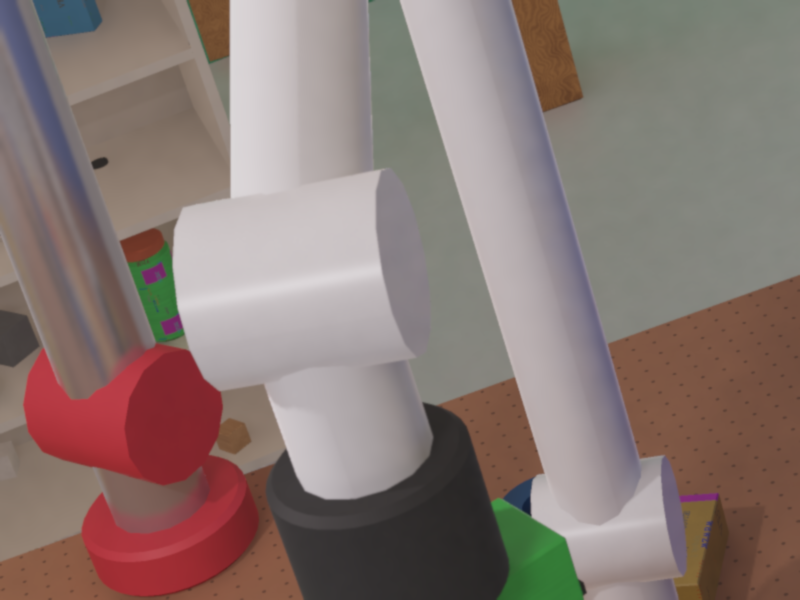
Prompt: Distance of the point at 626,561 from the lens, in m? Number only.
Response: 1.22

Prompt: For my depth test, please say which of the point at 782,350 and the point at 345,89 is the farther object.
Response: point at 782,350

Prompt: Is the point at 194,276 further away from the camera than the point at 118,444? Return a boolean.
Response: False

Prompt: How far apart are the point at 782,350 and the point at 626,561 in real space, point to point, in m? Number only.
Response: 0.39

Prompt: What distance is the point at 99,549 from the camera at, in m? Number only.
Response: 1.54

Prompt: So is the point at 152,379 further from the camera than 0.68 m, would you say? Return a boolean.
Response: True

Prompt: In the actual world, the point at 118,444 is how far from the point at 345,89, in m? Number only.
Response: 0.71

